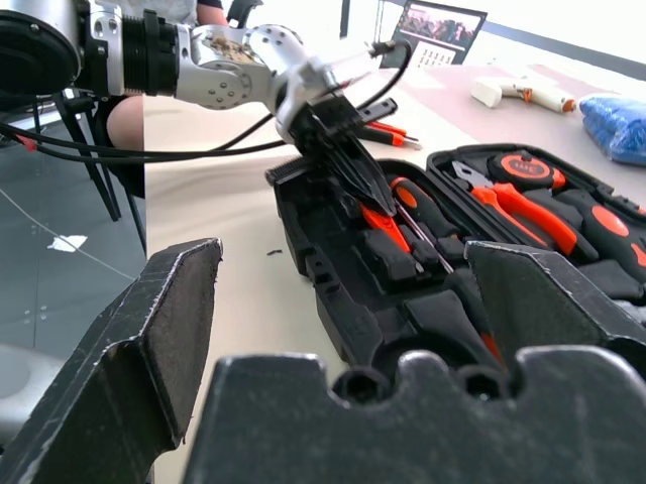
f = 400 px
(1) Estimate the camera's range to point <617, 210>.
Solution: Approximately 32.6 centimetres.
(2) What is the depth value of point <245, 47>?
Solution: 32.6 centimetres from the camera.
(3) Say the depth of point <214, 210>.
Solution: Approximately 34.3 centimetres.
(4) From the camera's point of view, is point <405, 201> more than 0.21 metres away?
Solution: yes
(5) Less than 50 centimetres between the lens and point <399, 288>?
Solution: yes
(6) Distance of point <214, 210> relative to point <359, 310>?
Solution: Looks like 17.1 centimetres.
